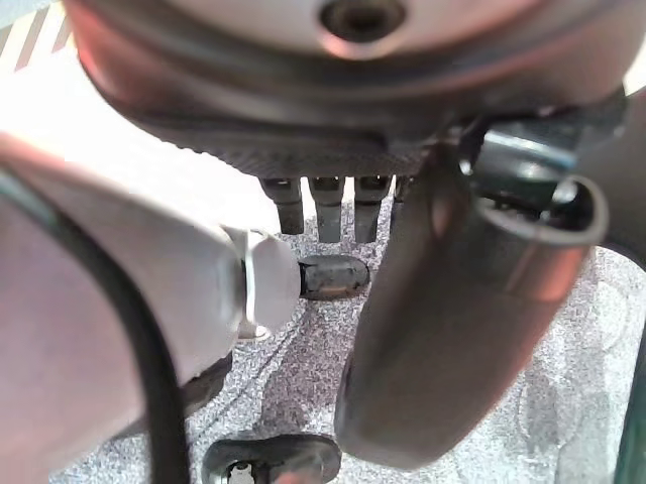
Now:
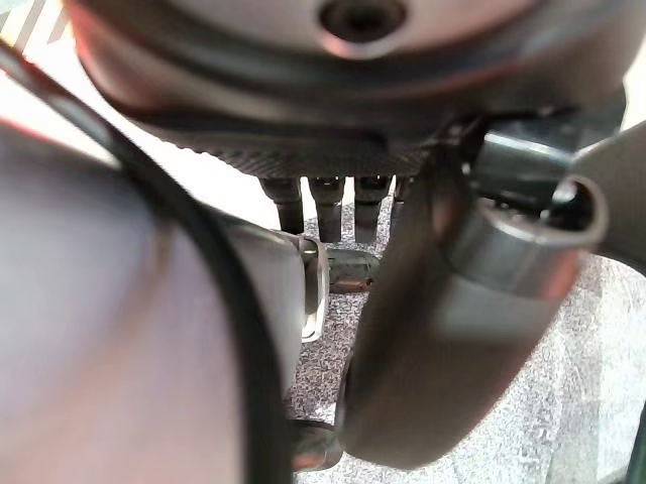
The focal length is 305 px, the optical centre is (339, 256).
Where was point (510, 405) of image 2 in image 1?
[511, 403]
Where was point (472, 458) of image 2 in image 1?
[476, 460]
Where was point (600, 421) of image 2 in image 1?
[606, 413]
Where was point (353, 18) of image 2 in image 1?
on the gripper
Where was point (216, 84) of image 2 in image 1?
on the gripper
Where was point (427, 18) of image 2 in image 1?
on the gripper
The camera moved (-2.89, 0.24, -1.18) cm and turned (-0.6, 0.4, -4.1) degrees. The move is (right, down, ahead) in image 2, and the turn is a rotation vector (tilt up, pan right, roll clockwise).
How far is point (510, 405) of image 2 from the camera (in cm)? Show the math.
In image 1: (511, 403)
Lens distortion: small
Without the rotation = (511, 403) rotated by (0.6, -0.4, 4.1) degrees = (497, 410)
Parallax in x = 497 - 510 = -13 px
Pixels from centre = 497 - 339 = 158 px
Depth = (focal length * move right - pixels from centre * move ahead) / parallax = (305 * (-2.89) - 158 * (-1.18)) / (-13) = (-881.45 - (-186.44)) / (-13) = -695.01 / (-13) = 53.5 cm
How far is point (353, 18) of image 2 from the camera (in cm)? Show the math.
In image 1: it moves with the camera, so can't triangulate
Depth by eye ≈ 4.2 cm
